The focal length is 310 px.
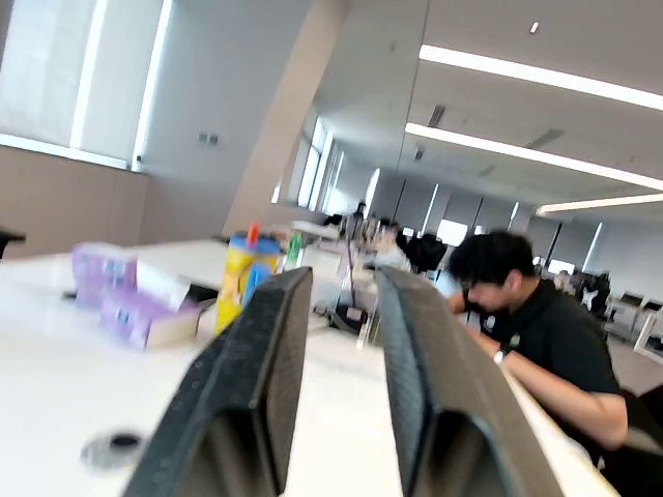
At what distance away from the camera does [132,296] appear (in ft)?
1.72

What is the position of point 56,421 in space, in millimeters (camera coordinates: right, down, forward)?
(-292, 165, 325)

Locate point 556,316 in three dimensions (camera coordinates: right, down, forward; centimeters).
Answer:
(58.4, 14.0, 83.9)

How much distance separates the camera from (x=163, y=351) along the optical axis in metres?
0.50

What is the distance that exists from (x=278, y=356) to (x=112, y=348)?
0.53 metres

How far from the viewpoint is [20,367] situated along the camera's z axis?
0.39 metres

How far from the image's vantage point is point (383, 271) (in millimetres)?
87

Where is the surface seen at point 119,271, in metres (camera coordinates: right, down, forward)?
(-0.383, 0.014, 0.555)

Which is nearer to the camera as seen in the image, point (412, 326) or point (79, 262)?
point (412, 326)

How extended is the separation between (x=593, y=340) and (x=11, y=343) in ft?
3.70

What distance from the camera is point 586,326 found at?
31.44 inches

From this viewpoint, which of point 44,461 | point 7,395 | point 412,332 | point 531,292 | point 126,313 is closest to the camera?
point 412,332

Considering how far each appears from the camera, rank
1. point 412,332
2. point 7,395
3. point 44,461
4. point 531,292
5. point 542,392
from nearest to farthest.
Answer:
point 412,332, point 44,461, point 7,395, point 542,392, point 531,292

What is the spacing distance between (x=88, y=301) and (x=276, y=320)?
0.67 m

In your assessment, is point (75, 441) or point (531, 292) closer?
point (75, 441)

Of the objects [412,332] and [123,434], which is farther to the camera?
[123,434]

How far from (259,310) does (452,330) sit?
0.04 m

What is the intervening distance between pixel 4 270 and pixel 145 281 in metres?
0.34

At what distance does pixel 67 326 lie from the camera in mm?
495

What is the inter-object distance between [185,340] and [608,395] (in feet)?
2.92

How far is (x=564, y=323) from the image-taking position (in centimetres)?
81.5

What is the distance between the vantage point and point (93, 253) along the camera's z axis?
548 millimetres

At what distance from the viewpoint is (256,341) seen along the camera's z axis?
6.0cm
